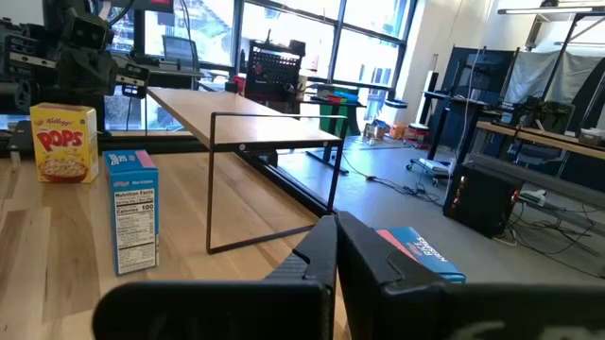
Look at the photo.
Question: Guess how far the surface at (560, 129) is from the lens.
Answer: Seen from the camera, the surface at (560, 129) lies at a depth of 2.76 m.

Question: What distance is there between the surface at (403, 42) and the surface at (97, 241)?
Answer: distance from the surface at (403, 42) to the surface at (97, 241) is roughly 5.28 m

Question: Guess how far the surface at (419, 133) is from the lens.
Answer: From the viewpoint of this photo, the surface at (419, 133) is 4.96 m away.

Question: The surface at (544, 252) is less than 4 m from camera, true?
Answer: yes

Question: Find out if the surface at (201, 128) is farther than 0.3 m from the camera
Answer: yes

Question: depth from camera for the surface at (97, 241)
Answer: The surface at (97, 241) appears at a camera distance of 0.38 m.

